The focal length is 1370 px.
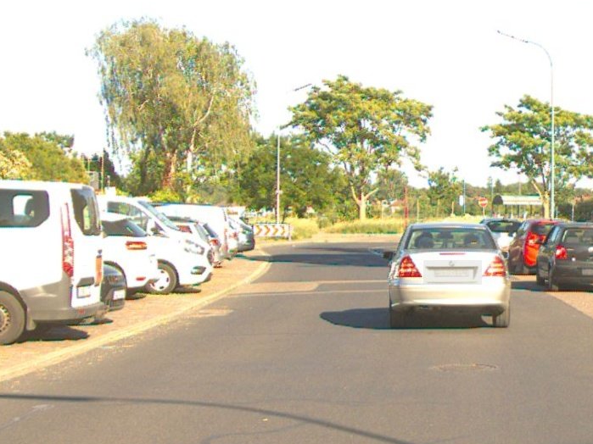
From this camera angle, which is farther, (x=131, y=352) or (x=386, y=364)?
(x=131, y=352)

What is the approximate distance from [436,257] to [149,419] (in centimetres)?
774

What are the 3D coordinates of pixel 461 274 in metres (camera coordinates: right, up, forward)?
(2.16, -0.66, 18.01)

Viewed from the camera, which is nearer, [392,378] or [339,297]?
[392,378]

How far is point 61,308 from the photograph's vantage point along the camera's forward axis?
17.7m

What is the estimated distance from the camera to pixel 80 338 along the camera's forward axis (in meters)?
18.9

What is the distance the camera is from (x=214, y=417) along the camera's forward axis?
35.3 feet

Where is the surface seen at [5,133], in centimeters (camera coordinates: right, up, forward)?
(-1081, 320, 5379)

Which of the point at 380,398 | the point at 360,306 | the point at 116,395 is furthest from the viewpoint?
the point at 360,306

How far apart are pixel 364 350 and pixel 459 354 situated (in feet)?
3.98

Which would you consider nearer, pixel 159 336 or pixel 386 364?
pixel 386 364

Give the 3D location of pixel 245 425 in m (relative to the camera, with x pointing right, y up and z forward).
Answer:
(-0.36, -1.43, 10.25)

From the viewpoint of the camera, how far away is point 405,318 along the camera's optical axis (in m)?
18.6

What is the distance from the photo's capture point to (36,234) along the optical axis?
58.0ft

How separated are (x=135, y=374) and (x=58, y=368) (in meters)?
1.38

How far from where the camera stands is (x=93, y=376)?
46.5 ft

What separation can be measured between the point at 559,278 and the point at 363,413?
18.9m

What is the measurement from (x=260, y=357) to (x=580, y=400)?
4973mm

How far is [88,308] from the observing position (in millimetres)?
18007

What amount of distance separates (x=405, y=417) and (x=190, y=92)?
2758 inches

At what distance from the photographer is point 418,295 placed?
1789 cm

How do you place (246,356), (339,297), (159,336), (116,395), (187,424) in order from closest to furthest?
1. (187,424)
2. (116,395)
3. (246,356)
4. (159,336)
5. (339,297)

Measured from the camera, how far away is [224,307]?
25898mm
